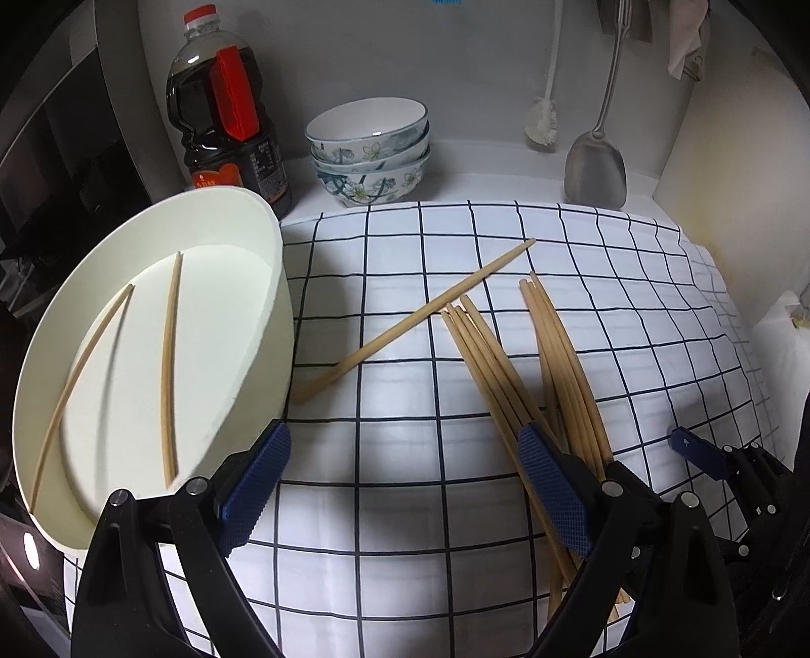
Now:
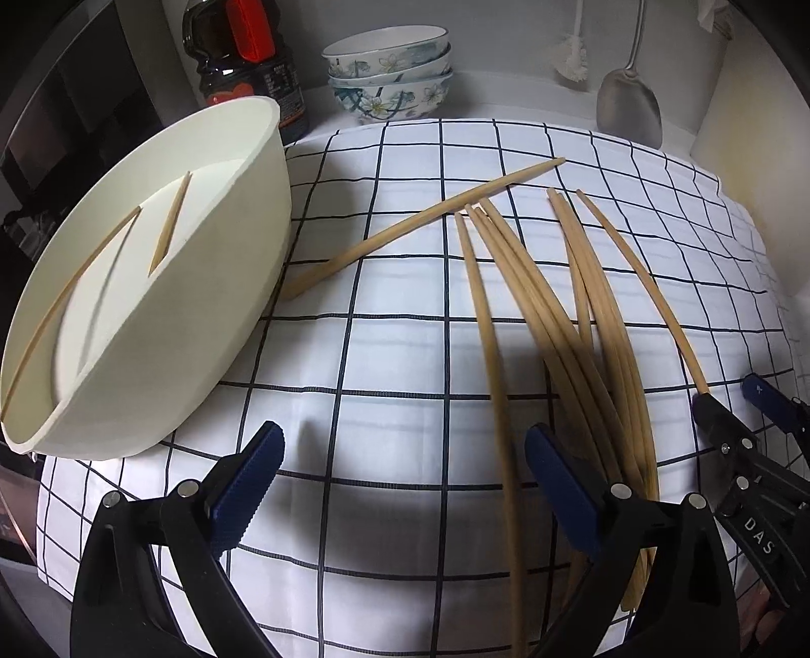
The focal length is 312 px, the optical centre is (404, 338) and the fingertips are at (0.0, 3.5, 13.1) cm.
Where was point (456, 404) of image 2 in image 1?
[451, 487]
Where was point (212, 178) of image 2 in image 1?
[206, 265]
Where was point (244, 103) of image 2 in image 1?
[235, 194]
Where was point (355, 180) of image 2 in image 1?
[345, 276]
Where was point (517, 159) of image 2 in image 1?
[491, 245]
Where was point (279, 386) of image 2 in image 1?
[305, 482]
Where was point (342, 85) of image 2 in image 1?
[326, 170]
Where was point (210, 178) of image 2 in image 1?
[204, 264]
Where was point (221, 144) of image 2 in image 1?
[212, 229]
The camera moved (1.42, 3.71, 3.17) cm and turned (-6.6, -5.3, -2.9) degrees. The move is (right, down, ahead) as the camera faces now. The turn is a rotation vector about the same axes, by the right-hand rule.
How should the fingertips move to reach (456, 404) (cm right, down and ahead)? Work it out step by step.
Match in image 1: (451, 487)
Lens distortion: too large to triangulate
Estimated depth ≈ 13.0 cm
Right of the camera = (x - centre x) · depth / focal length = (456 - 404) · 13.0 / 312 = 2.2 cm
Down from the camera = (y - centre y) · depth / focal length = (404 - 338) · 13.0 / 312 = 2.8 cm
Offset = (right, down, depth) - fingertips = (2.2, 2.8, 13.0) - (0.0, 3.5, 13.1) = (2.2, -0.7, -0.1) cm
Between the fingers? maybe
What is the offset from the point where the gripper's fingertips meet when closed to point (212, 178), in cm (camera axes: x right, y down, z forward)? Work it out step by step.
Match in image 1: (206, 265)
Lens distortion: too large to triangulate
Estimated depth ≈ 20.2 cm
Right of the camera ≈ -16.4 cm
Down from the camera ≈ -13.6 cm
Offset = (right, down, depth) - fingertips = (-16.4, -13.6, 20.2) - (0.0, 3.5, 13.1) = (-16.4, -17.1, 7.1) cm
Between the fingers? no
